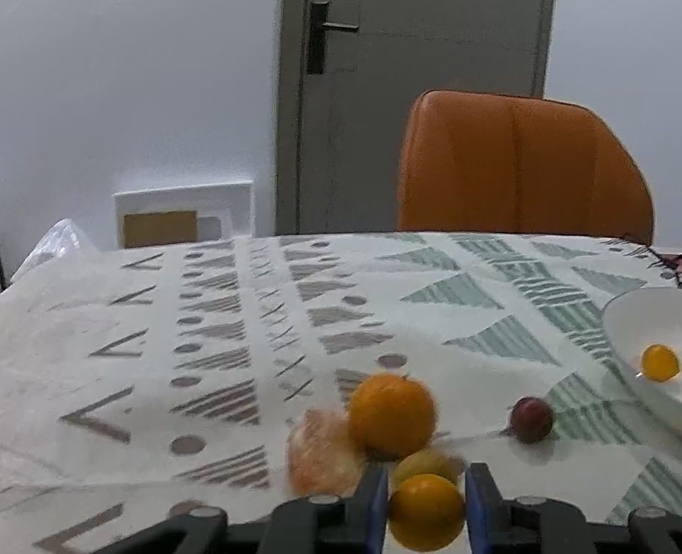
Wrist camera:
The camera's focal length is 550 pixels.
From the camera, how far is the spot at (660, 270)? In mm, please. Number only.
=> 498
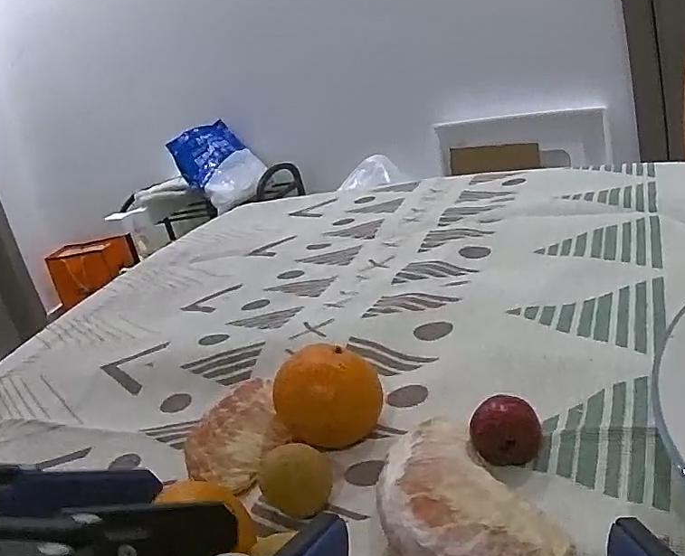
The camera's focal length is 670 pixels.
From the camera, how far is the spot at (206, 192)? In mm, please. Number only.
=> 1963
